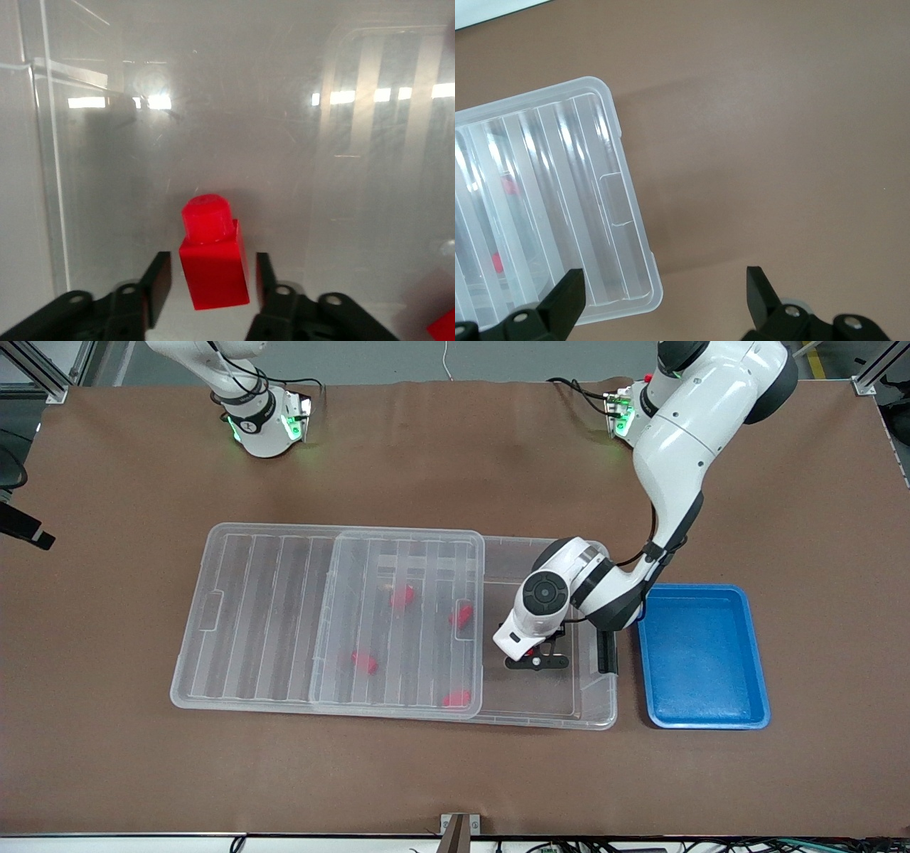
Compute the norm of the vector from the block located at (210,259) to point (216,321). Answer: Taking depth into account, the block located at (210,259) and point (216,321) are 0.075 m apart.
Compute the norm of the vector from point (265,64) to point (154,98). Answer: Taking depth into account, point (265,64) and point (154,98) are 0.064 m apart.
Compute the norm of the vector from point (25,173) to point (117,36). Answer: Taking depth into account, point (25,173) and point (117,36) are 0.105 m apart.
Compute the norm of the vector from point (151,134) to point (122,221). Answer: Taking depth into account, point (151,134) and point (122,221) are 0.060 m apart.
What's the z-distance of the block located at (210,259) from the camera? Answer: The distance from the camera to the block located at (210,259) is 0.137 m.
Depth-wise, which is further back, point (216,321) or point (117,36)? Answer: Of point (216,321) and point (117,36), the camera is farther from point (216,321).
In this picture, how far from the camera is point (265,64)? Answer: The distance between the lens and point (265,64) is 0.148 m.
